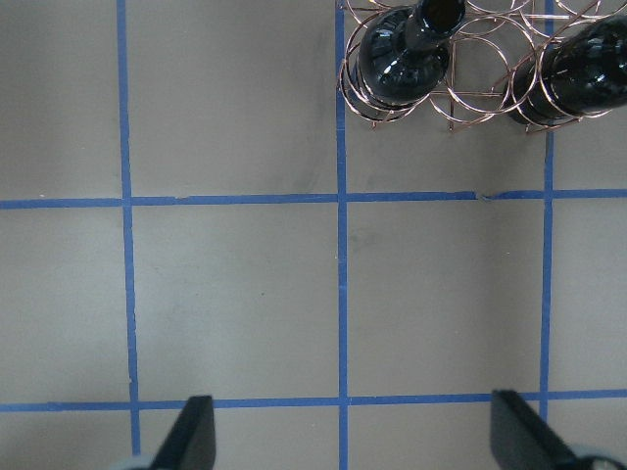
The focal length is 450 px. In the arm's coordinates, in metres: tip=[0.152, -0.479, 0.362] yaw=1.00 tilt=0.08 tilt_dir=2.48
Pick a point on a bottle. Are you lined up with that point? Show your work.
Bottle: at (584, 69)
Going straight down, the gripper lands at: (325, 281)
Error right in the picture ≈ 0.205 m
Error up in the picture ≈ 0.184 m
Picture right, in the arm's axes = (cos(yaw), sin(yaw)) = (cos(1.00), sin(1.00)) = (0.540, 0.841)
Picture up, in the arm's axes = (-sin(yaw), cos(yaw)) = (-0.841, 0.540)
Move = error right × picture right + error up × picture up = 0.205 × (0.540, 0.841) + 0.184 × (-0.841, 0.540) = (-0.044, 0.272) m
Goal = tip + move = (0.152, -0.479) + (-0.044, 0.272) = (0.108, -0.207) m
Distance to move = √((-0.044)² + 0.272²) = 0.276 m
Lined up (within 0.02 m)? 0.276 ≥ 0.02, so no
